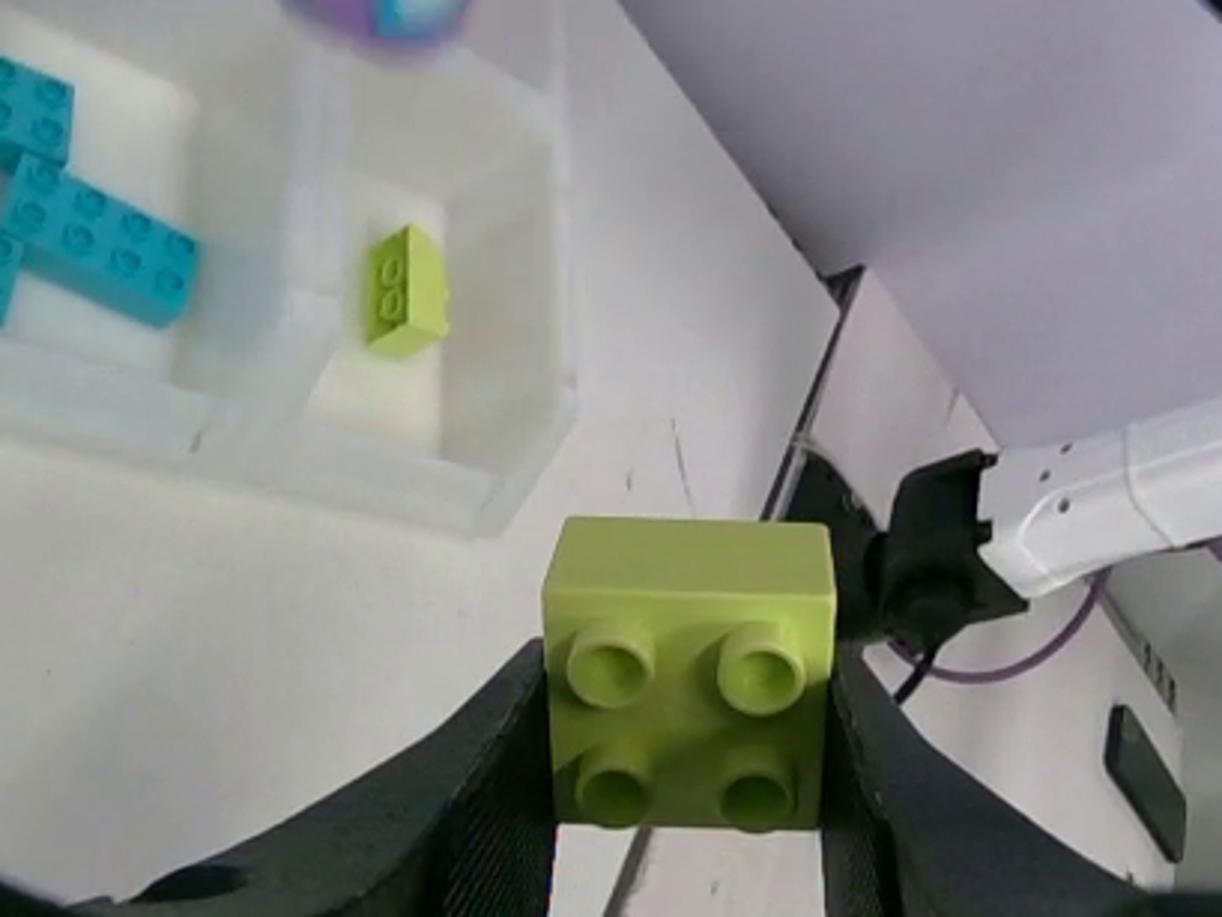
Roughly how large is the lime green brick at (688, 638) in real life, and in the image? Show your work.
Physical span: about 3.5 cm
Opposite edges: (681, 826), (693, 521)
Span in pixels = sqrt((693 - 681)^2 + (826 - 521)^2) = 305 px
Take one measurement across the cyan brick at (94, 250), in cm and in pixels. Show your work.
Physical span: about 3.5 cm
Opposite edges: (74, 289), (120, 202)
Span in pixels = sqrt((120 - 74)^2 + (289 - 202)^2) = 98 px
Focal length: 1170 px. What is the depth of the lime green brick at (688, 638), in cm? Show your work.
Depth = focal length * physical span / span in pixels = 1170 * 3.5 / 305 = 13.4 cm
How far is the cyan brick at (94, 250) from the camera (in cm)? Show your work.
Depth = focal length * physical span / span in pixels = 1170 * 3.5 / 98 = 41.8 cm
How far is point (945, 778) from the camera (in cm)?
10.0
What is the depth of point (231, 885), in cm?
7.4
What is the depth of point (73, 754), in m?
0.376
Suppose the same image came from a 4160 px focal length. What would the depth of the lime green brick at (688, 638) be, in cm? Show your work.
Depth = focal length * physical span / span in pixels = 4160 * 3.5 / 305 = 47.7 cm
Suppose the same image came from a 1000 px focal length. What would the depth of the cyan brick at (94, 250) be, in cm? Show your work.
Depth = focal length * physical span / span in pixels = 1000 * 3.5 / 98 = 35.7 cm
